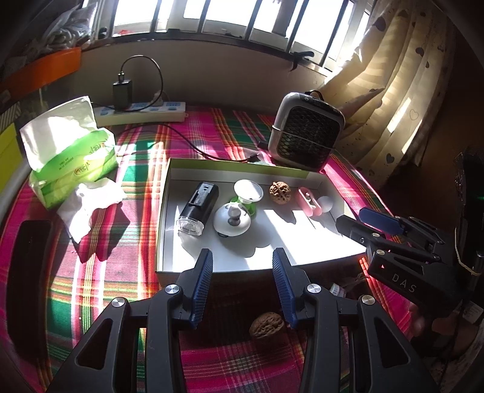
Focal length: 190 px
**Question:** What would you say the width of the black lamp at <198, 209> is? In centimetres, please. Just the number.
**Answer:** 2.7

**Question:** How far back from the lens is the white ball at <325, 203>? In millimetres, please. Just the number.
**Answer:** 252

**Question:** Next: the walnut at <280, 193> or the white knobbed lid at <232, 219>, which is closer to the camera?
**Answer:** white knobbed lid

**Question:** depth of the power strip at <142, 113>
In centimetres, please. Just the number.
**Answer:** 31.8

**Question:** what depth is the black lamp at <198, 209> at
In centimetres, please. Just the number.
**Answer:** 18.6

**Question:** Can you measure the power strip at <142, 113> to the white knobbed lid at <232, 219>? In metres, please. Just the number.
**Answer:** 0.315

